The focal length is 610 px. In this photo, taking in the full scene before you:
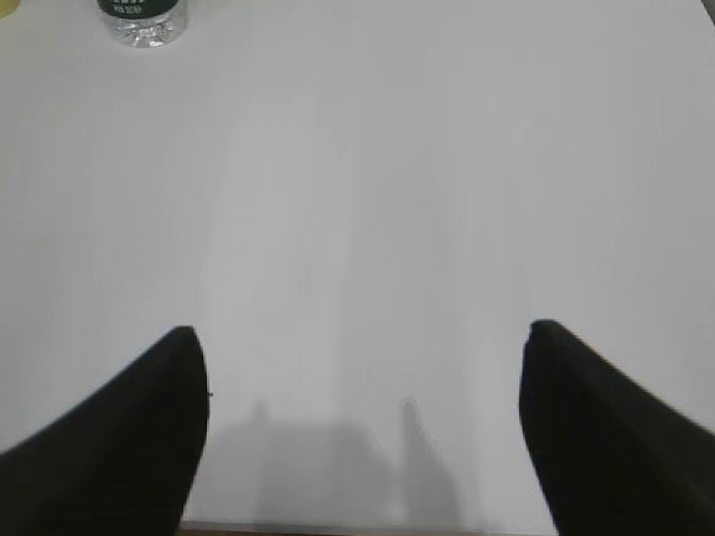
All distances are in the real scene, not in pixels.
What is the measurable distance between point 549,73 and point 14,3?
396mm

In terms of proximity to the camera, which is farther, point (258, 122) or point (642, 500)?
point (258, 122)

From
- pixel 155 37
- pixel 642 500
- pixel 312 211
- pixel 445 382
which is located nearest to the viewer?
pixel 642 500

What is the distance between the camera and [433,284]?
12.88 inches

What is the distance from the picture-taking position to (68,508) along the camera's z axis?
0.229 feet

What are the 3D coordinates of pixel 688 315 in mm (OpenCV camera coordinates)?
(172, 25, 316)

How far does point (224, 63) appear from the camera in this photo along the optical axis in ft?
1.399

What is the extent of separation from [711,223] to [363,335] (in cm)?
21.3

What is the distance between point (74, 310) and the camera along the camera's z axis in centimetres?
32.1

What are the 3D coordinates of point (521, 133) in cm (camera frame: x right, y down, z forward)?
(10.6, -8.7, 38.7)

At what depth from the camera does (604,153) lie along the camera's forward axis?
0.377 metres

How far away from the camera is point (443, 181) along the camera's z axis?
0.366 metres

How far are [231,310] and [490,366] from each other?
5.32 inches

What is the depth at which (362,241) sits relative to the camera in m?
0.343

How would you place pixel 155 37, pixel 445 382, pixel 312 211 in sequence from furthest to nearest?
pixel 155 37, pixel 312 211, pixel 445 382

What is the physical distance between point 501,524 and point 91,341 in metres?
0.213

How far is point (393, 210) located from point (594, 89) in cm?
17.4

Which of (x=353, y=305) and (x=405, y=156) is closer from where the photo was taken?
(x=353, y=305)

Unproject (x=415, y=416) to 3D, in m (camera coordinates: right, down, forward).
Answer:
(0.027, 0.070, 0.289)

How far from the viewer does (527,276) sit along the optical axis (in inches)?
12.96

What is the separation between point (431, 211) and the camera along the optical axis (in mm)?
354

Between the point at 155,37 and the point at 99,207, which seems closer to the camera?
the point at 99,207

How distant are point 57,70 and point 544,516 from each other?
0.408 meters
